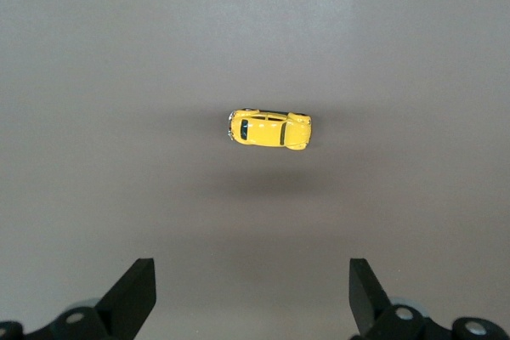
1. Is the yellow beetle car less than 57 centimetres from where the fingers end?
Yes.
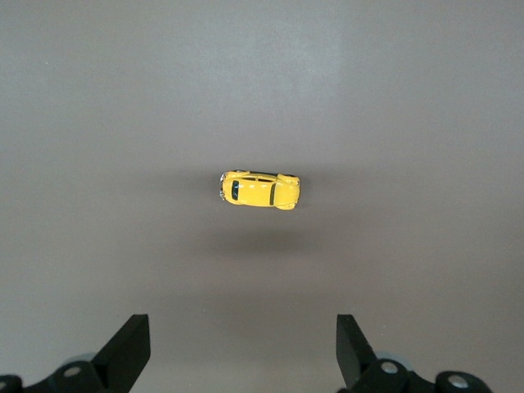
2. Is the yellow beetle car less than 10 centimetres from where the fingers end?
No.
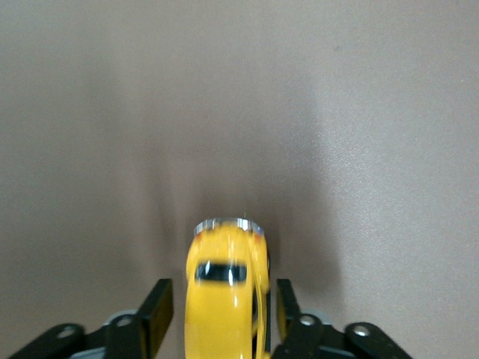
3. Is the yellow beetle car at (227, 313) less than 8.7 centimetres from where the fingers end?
Yes.
